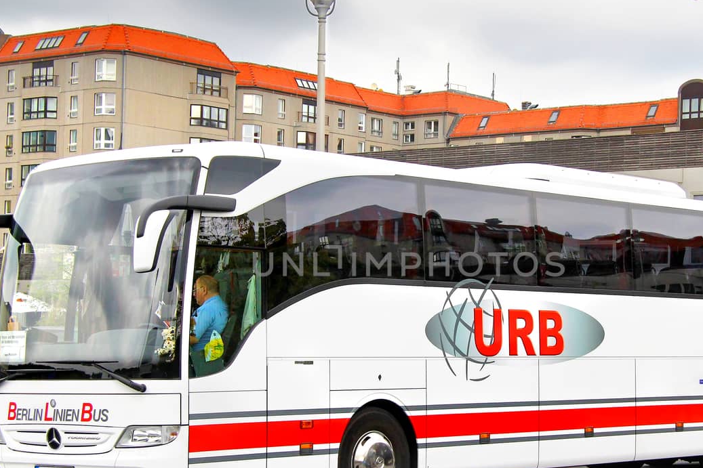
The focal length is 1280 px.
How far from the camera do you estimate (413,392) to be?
13133mm

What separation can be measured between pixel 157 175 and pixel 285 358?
6.72 feet

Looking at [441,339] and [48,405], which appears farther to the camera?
[441,339]

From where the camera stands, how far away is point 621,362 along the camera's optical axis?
1555 cm

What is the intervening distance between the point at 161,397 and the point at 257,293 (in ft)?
4.50

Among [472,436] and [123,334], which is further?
[472,436]

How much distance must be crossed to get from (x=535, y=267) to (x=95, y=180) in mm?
5237

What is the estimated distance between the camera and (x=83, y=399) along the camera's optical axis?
11230 mm

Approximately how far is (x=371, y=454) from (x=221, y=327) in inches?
88.2

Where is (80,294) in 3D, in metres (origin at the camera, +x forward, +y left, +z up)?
(11.36, 2.38, -0.54)

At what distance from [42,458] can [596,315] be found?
694 centimetres

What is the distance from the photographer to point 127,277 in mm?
11259

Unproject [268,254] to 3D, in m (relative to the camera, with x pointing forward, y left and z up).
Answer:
(11.91, 0.76, -0.19)

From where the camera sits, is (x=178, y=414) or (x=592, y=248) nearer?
(x=178, y=414)

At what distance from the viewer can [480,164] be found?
194 feet

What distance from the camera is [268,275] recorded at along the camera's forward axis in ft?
39.0

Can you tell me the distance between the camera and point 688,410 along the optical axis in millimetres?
16471

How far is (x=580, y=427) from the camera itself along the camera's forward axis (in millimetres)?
14948

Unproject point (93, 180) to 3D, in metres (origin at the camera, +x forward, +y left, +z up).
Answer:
(12.02, 2.39, 0.50)

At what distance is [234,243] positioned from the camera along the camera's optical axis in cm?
1165

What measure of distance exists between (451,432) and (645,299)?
3892 millimetres
